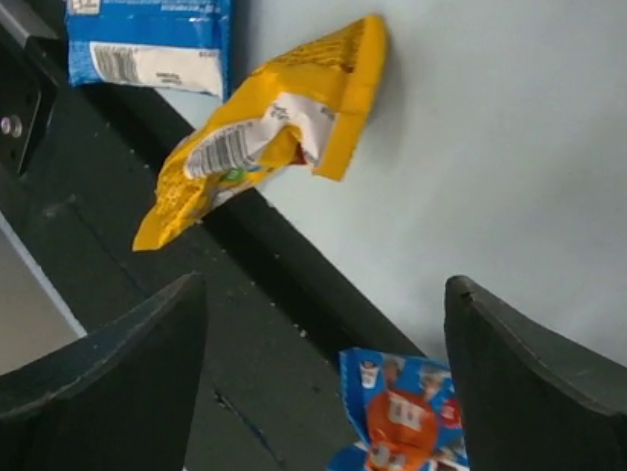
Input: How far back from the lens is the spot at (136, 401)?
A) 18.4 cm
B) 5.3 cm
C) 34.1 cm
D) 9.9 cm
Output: D
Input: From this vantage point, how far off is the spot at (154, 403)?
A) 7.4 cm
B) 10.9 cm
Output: B
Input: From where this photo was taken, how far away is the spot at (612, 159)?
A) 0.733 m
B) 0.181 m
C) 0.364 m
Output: B
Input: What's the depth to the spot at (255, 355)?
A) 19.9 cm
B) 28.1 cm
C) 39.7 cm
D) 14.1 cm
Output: B
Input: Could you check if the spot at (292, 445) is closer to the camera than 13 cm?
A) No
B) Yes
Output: A
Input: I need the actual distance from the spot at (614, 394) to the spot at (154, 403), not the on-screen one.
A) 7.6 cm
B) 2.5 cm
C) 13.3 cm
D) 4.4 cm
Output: A
